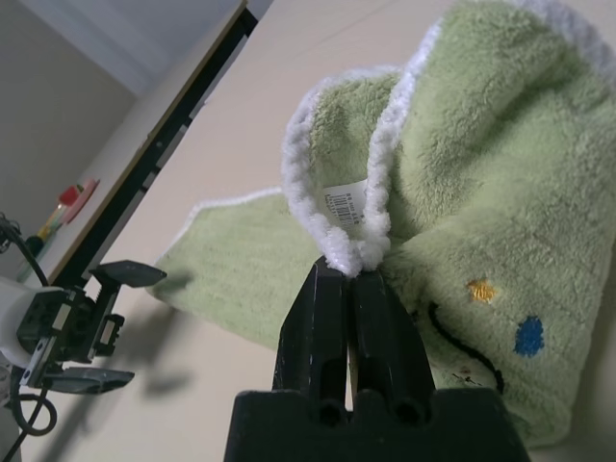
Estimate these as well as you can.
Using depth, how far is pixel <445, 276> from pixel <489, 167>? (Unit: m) 0.043
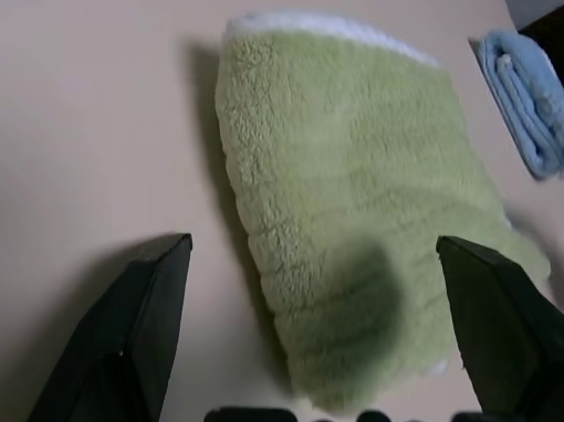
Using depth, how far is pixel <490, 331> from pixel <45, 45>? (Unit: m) 0.133
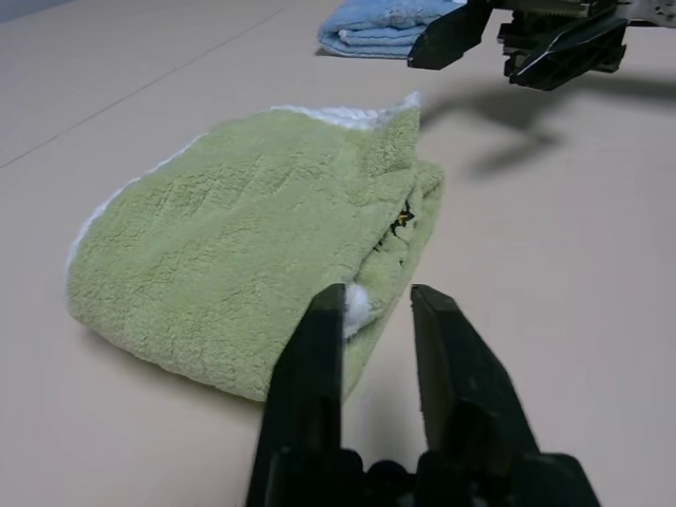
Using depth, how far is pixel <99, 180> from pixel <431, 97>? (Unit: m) 0.296
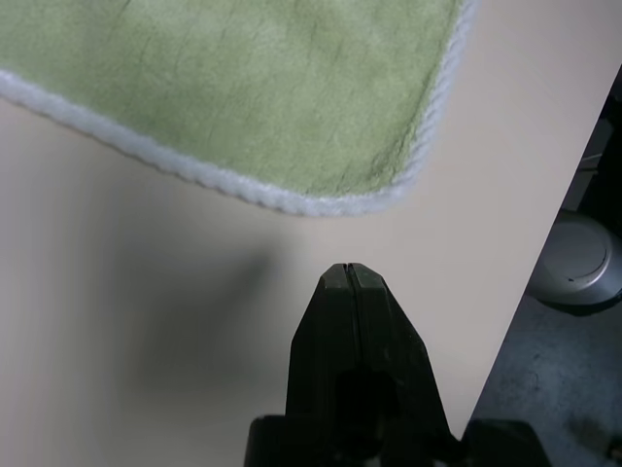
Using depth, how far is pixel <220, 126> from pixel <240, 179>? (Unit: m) 0.024
